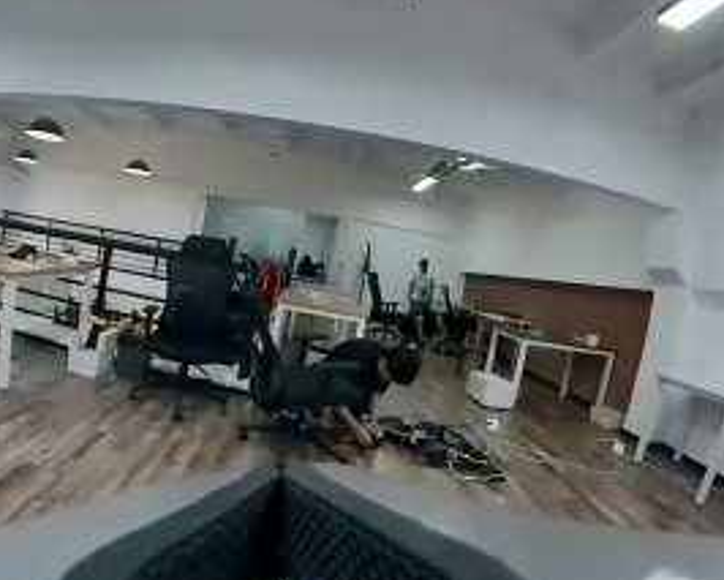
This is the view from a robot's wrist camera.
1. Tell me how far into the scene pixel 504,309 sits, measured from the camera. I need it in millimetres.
Approximately 6228 millimetres.
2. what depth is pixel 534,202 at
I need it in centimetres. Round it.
Approximately 590 centimetres.
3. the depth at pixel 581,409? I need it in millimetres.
Approximately 4637 millimetres.
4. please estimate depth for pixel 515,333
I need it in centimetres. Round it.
Approximately 461 centimetres.
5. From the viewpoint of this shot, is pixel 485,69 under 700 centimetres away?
Yes.
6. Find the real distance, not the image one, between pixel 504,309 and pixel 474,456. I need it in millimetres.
Approximately 3848 millimetres.
